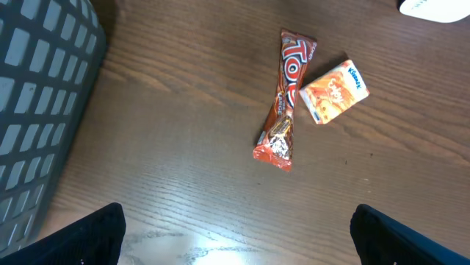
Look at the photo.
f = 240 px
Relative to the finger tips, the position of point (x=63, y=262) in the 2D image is lower.
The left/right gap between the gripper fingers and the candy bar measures 0.060 meters right.
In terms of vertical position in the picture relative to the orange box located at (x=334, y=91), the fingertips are further down.
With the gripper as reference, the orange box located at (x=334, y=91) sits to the right.
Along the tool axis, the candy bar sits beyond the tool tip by 0.216 meters.
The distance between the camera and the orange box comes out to 0.299 meters.
